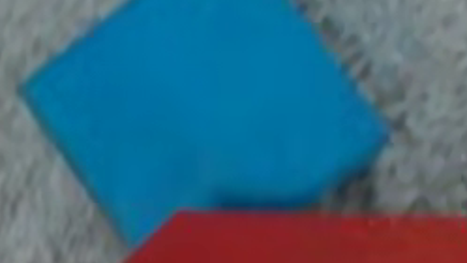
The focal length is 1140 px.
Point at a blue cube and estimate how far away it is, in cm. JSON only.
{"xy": [203, 98], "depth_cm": 16.7}
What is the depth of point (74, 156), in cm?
16.8
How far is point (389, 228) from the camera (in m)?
0.14
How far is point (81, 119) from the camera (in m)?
0.17
